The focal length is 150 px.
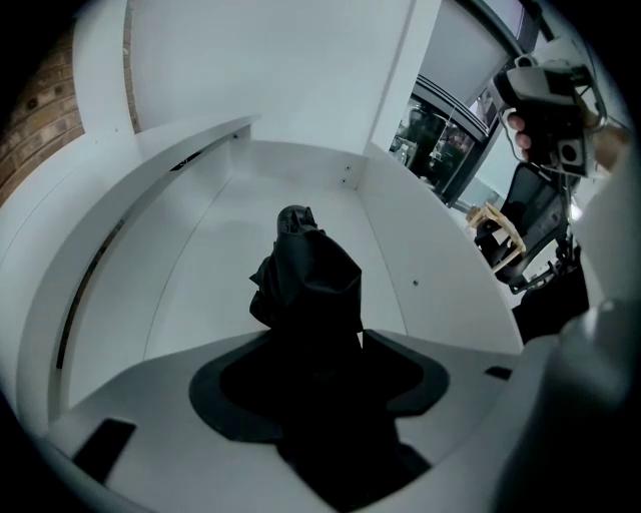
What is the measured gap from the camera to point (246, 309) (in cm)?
14.3

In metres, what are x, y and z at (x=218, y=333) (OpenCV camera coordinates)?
(-0.098, 0.076, 0.122)

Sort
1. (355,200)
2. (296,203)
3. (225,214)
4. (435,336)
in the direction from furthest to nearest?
(355,200), (296,203), (225,214), (435,336)

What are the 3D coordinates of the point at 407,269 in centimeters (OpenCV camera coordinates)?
(10.9, 1.7, 17.1)

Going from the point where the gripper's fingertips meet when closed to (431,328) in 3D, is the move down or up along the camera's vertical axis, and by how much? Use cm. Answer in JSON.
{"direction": "down", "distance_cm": 2.0}

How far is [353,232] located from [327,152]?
179 millimetres

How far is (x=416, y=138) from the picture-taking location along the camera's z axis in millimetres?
1157

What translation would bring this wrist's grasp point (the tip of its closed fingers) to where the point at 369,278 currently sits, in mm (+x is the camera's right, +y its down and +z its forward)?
(59, -23, 86)

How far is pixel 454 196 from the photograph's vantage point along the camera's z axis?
94.8 centimetres

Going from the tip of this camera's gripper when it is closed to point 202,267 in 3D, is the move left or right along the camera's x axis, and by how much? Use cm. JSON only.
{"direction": "left", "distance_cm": 14.9}

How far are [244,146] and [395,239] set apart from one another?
0.326m

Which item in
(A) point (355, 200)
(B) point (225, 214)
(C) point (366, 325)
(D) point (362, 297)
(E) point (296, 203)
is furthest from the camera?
(A) point (355, 200)

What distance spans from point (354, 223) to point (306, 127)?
51.6 centimetres

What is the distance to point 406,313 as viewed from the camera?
16.2 centimetres

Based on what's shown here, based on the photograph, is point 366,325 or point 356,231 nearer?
point 366,325

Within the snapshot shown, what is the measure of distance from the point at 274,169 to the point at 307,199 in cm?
11.0

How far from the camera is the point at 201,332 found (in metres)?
0.118

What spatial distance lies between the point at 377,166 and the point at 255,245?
255 mm

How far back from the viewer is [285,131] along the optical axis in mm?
494

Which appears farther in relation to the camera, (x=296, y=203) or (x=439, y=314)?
(x=296, y=203)

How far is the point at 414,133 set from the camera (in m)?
1.167

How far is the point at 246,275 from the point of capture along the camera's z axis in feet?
0.543

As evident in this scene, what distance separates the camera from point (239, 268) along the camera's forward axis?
0.553ft

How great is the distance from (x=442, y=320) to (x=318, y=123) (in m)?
0.694

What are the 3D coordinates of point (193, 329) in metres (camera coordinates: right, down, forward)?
(-0.126, 0.074, 0.117)

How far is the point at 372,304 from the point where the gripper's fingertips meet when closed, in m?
0.085

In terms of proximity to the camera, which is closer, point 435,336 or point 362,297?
point 435,336
